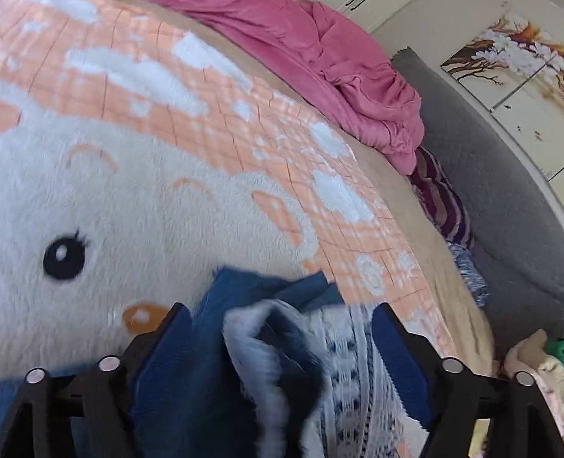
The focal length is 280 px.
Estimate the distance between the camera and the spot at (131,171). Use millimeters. About 188 millimeters
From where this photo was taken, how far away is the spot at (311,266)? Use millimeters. About 278 millimeters
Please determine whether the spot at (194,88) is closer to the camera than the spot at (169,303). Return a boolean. False
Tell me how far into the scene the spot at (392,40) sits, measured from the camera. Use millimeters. About 2108 millimeters
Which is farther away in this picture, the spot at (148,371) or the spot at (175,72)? The spot at (175,72)
